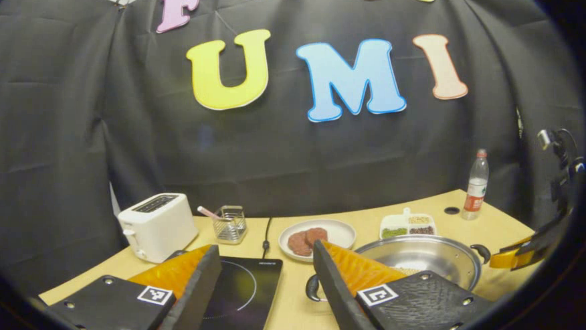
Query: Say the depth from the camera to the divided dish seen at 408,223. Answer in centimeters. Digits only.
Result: 54.0
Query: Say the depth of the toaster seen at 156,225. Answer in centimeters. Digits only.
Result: 45.6
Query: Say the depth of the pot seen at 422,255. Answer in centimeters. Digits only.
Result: 36.8
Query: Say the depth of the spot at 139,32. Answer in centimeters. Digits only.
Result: 70.3
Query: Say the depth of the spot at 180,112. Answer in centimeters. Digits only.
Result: 75.3
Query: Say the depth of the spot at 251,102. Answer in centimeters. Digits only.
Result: 73.6
